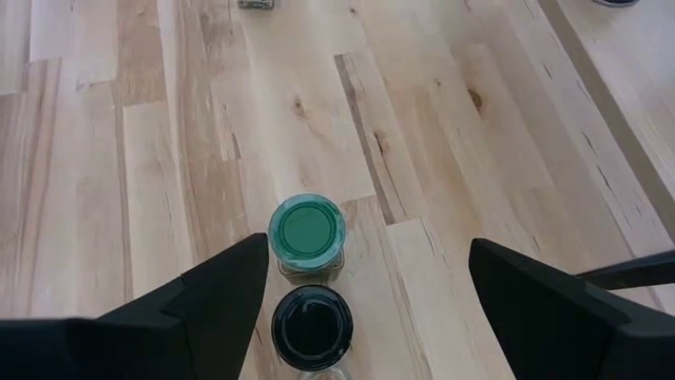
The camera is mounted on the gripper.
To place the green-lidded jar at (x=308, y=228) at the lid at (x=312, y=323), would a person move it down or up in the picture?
Down
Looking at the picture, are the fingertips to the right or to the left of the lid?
Right
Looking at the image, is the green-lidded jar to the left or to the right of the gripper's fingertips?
Left
